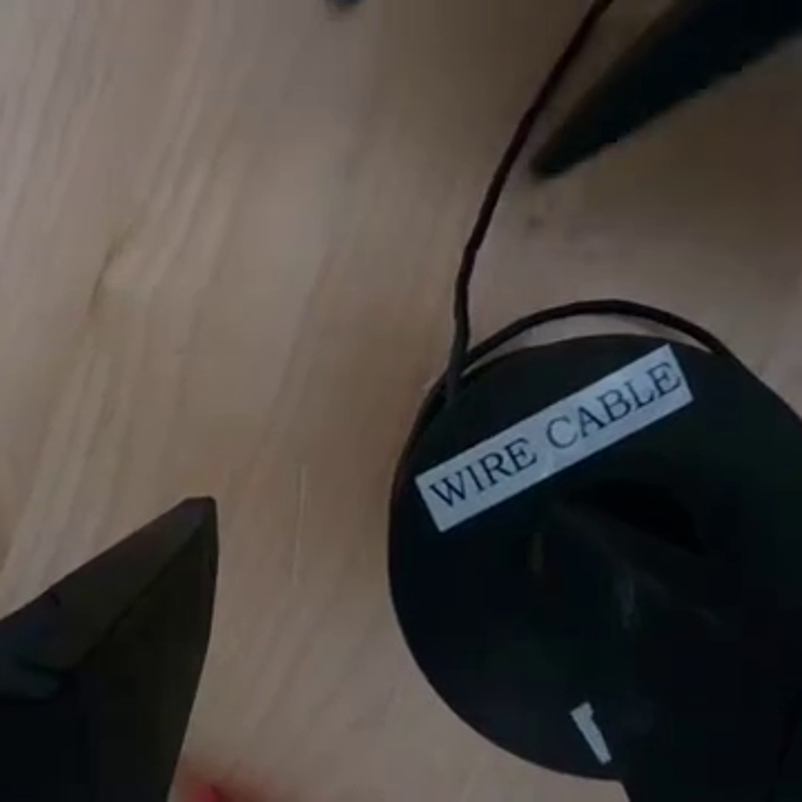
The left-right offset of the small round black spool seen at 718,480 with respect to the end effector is 4.7 cm right.
